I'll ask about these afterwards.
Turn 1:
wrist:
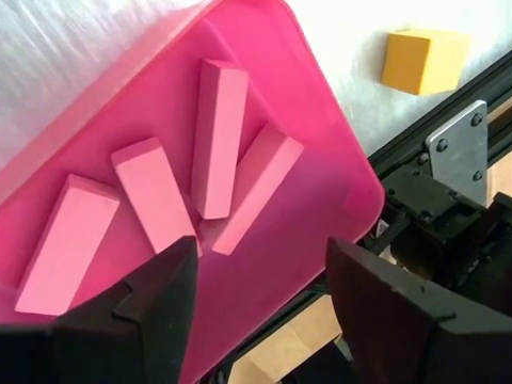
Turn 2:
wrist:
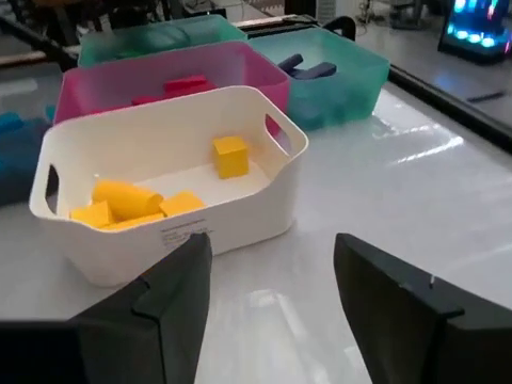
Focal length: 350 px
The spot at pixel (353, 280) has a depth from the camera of 9.0 centimetres.
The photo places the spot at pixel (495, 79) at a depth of 219.2 centimetres.
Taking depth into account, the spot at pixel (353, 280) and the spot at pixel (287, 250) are 19.0 centimetres apart.
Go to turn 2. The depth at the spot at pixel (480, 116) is 40.3 centimetres.
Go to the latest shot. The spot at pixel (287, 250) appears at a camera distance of 27.9 centimetres.
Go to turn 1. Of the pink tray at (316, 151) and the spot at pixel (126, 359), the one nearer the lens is the spot at pixel (126, 359).
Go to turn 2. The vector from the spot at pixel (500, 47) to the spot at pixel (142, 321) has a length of 311.7 centimetres.
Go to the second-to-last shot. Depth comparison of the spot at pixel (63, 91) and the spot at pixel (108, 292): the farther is the spot at pixel (63, 91).
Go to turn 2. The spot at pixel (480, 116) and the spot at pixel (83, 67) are 49.5 centimetres apart.
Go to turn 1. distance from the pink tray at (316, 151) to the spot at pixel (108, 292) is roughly 13.9 centimetres
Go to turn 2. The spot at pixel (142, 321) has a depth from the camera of 5.7 centimetres.
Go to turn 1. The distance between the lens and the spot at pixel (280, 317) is 26.7 centimetres.
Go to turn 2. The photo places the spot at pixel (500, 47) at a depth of 247.1 centimetres.
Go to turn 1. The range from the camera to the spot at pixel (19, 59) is 13.4 centimetres.
